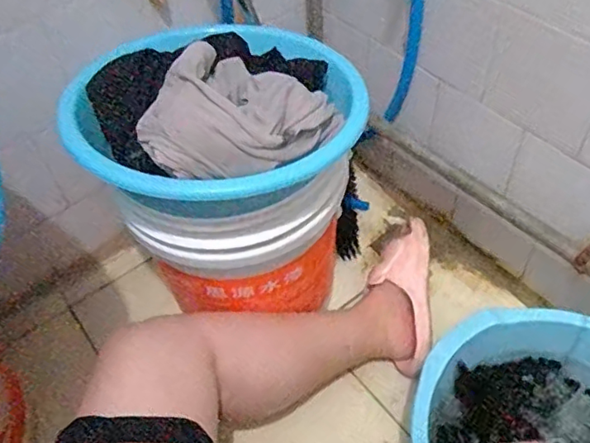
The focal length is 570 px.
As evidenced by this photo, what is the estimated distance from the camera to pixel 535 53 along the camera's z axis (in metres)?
0.71

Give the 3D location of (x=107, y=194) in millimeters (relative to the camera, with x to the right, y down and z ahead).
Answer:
(-315, -45, 957)

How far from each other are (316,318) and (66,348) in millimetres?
432

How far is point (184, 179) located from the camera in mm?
542

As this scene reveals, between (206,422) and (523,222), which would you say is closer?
(206,422)

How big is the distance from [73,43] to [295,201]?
42.1cm

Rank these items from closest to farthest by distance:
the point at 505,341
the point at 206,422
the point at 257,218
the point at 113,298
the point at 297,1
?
the point at 257,218, the point at 206,422, the point at 505,341, the point at 297,1, the point at 113,298

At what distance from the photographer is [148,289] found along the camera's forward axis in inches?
40.44

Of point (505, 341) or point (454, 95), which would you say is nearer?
point (505, 341)

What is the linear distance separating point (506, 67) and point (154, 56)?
1.485 ft

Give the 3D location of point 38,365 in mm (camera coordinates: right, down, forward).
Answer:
(-411, 231, 910)

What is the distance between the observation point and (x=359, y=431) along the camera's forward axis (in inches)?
35.26

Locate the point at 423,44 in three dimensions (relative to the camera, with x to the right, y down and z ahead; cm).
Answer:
(18.7, -25.7, 82.4)

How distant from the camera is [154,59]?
69.0 centimetres

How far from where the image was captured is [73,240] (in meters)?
0.96

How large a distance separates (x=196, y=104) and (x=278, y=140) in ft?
0.28

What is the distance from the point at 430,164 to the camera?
3.104ft

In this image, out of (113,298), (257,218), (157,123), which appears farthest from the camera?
(113,298)

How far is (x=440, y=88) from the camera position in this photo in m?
0.85

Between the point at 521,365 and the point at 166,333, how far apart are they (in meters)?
0.48

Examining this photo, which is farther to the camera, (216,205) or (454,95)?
(454,95)

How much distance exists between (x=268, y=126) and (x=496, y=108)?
395 mm

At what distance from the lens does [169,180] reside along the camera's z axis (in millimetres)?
544
